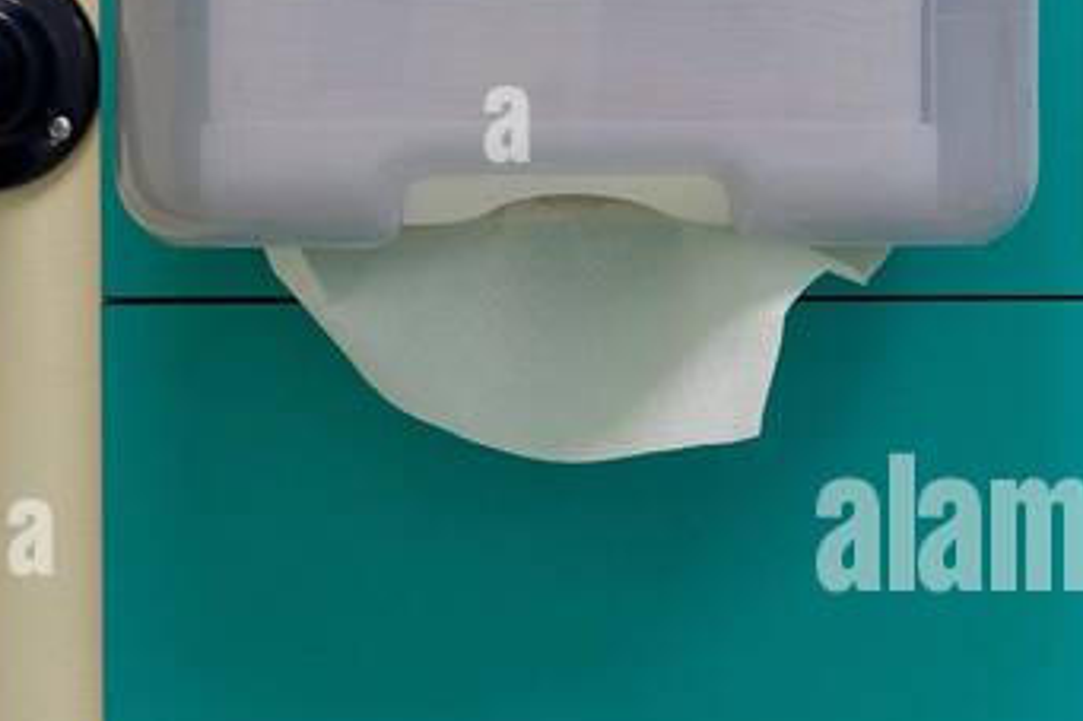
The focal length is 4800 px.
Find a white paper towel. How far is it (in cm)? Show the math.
Pixel: (566, 325)
Endpoints: (293, 296), (871, 271)
Apparent size = sqrt((871 - 293)^2 + (296 - 271)^2) = 579 px
Physical size ≈ 21.5 cm
Depth = focal length * physical size / apparent size = 4800 * 21.5 / 579 = 178.2 cm
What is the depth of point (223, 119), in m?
1.697
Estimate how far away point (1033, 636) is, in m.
1.857
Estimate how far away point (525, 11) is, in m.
1.691
